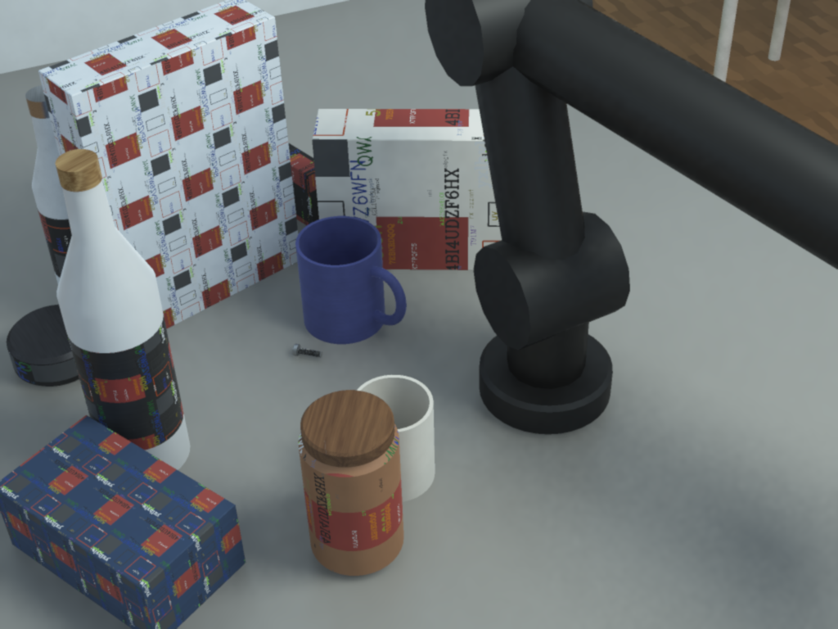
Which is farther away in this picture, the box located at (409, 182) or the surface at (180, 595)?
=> The box located at (409, 182).
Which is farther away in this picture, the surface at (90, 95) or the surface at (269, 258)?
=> The surface at (269, 258).
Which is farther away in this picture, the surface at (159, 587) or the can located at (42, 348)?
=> The can located at (42, 348).
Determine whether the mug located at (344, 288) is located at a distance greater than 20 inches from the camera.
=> Yep.
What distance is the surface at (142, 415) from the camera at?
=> 39.5 inches.
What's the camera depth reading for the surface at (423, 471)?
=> 40.2 inches.
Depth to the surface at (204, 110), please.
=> 43.6 inches.
